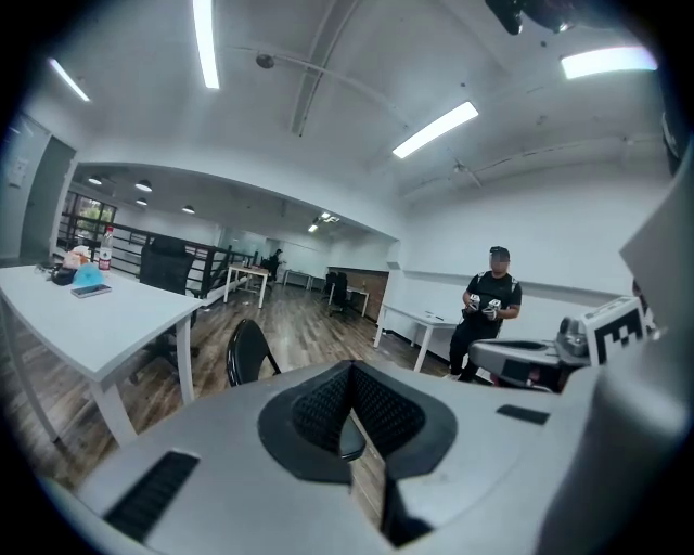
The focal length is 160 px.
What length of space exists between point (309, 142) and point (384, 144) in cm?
144.3

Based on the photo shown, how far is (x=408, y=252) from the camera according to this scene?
3.58m

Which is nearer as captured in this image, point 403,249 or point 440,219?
point 440,219

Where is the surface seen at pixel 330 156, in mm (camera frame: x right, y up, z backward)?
(-395, 2471, -2825)

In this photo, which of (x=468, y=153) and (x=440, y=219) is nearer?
(x=468, y=153)

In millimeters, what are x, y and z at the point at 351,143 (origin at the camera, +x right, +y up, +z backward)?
(37, 2608, -2610)

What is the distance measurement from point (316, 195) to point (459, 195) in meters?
2.72

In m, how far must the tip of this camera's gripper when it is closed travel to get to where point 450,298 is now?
3.04

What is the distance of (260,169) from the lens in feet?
7.78

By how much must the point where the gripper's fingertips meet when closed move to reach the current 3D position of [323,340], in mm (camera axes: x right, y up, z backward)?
(-421, -914, -2367)

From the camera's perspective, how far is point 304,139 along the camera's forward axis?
8.395ft

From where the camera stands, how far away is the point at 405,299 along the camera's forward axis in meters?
3.47

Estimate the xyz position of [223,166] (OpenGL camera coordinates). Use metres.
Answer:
(-2.181, 1.969, -2.088)

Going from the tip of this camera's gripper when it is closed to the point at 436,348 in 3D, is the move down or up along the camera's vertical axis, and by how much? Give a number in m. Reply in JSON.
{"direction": "down", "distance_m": 1.210}

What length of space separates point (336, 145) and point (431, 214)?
2396 mm

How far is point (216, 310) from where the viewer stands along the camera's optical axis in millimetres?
2311

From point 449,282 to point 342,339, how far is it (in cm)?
213.6

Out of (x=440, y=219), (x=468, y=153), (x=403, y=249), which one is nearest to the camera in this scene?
(x=468, y=153)

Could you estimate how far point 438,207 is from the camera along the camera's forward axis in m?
3.00

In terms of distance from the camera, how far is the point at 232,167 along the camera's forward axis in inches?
84.94

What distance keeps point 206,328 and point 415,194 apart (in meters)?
4.57

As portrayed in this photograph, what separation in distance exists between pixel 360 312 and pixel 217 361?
13.901 ft

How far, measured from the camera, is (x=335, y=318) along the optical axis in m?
4.02

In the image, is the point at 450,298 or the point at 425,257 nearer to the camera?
the point at 450,298

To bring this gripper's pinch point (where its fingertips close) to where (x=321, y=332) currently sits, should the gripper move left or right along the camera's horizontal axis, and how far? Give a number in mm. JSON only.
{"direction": "left", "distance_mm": 512}

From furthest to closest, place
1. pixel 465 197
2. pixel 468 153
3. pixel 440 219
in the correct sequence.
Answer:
pixel 440 219
pixel 465 197
pixel 468 153

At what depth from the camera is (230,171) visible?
7.073ft
